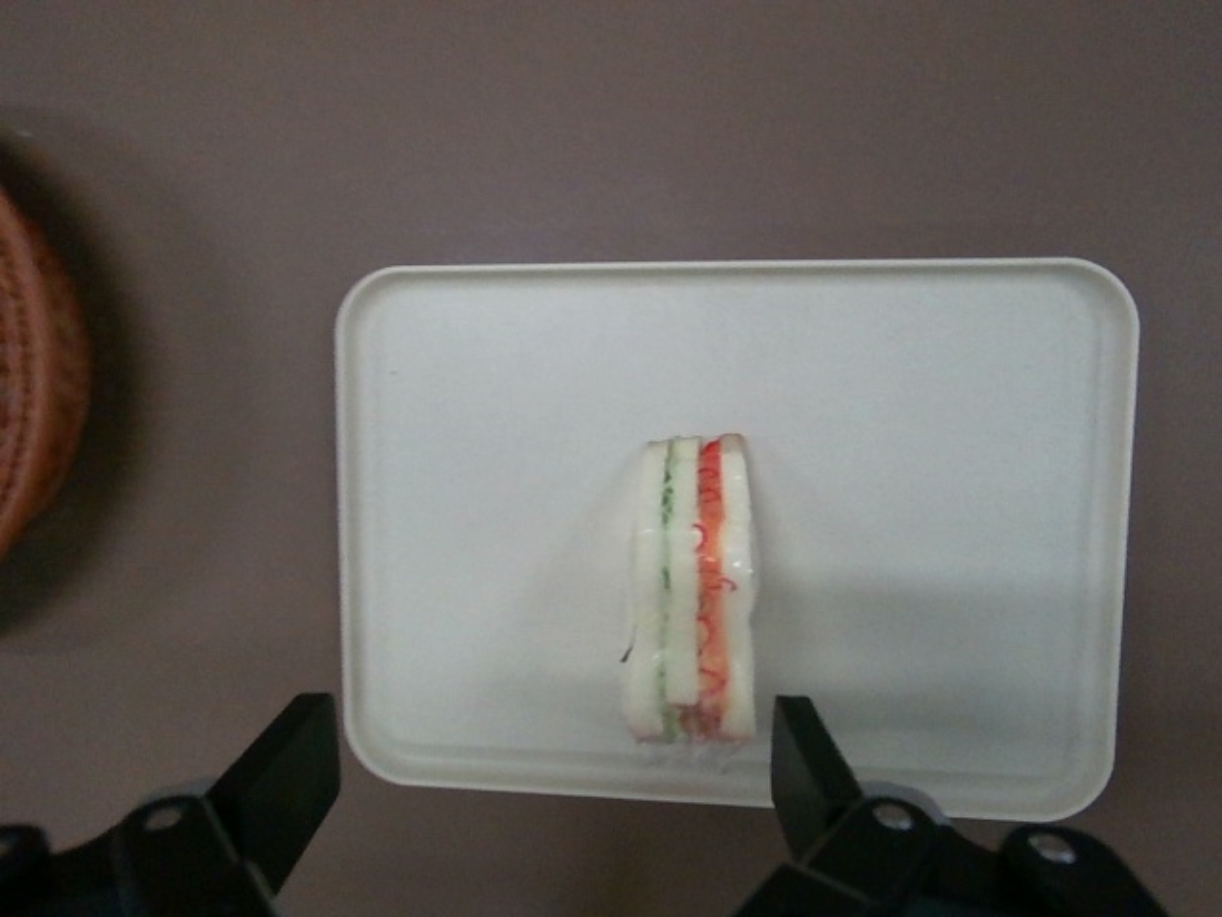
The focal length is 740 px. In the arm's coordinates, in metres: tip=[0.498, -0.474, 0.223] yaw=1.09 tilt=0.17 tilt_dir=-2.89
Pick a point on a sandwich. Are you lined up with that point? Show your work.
Sandwich: at (690, 589)
Spot straight below the gripper: (629, 576)
Offset right in the picture ~ 0.026 m
Offset up in the picture ~ -0.003 m
Picture right, in the arm's axes = (cos(yaw), sin(yaw)) = (cos(1.09), sin(1.09)) = (0.462, 0.887)
Picture up, in the arm's axes = (-sin(yaw), cos(yaw)) = (-0.887, 0.462)
Move = offset right * picture right + offset up * picture up = 0.026 * (0.462, 0.887) + (-0.003) * (-0.887, 0.462) = (0.015, 0.022) m
Goal = tip + move = (0.498, -0.474) + (0.015, 0.022) = (0.513, -0.452) m
Distance to move = sqrt(0.015**2 + 0.022**2) = 0.027 m
Lined up (within 0.02 m)? 0.027 >= 0.02, so no
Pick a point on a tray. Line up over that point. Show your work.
Tray: at (917, 423)
Spot straight below the gripper: (629, 576)
Offset right in the picture ~ 0.135 m
Offset up in the picture ~ 0.066 m
Picture right, in the arm's axes = (cos(yaw), sin(yaw)) = (cos(1.09), sin(1.09)) = (0.462, 0.887)
Picture up, in the arm's axes = (-sin(yaw), cos(yaw)) = (-0.887, 0.462)
Move = offset right * picture right + offset up * picture up = 0.135 * (0.462, 0.887) + 0.066 * (-0.887, 0.462) = (0.004, 0.150) m
Goal = tip + move = (0.498, -0.474) + (0.004, 0.150) = (0.502, -0.324) m
Distance to move = sqrt(0.004**2 + 0.150**2) = 0.150 m
Lined up to begin with (within 0.02 m)? 0.150 >= 0.02, so no
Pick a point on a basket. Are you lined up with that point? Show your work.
Basket: at (35, 411)
Spot straight below the gripper: (629, 576)
Offset right in the picture ~ -0.275 m
Offset up in the picture ~ 0.075 m
Picture right, in the arm's axes = (cos(yaw), sin(yaw)) = (cos(1.09), sin(1.09)) = (0.462, 0.887)
Picture up, in the arm's axes = (-sin(yaw), cos(yaw)) = (-0.887, 0.462)
Move = offset right * picture right + offset up * picture up = -0.275 * (0.462, 0.887) + 0.075 * (-0.887, 0.462) = (-0.194, -0.209) m
Goal = tip + move = (0.498, -0.474) + (-0.194, -0.209) = (0.304, -0.683) m
Distance to move = sqrt((-0.194)**2 + (-0.209)**2) = 0.285 m
Lined up (within 0.02 m)? 0.285 >= 0.02, so no
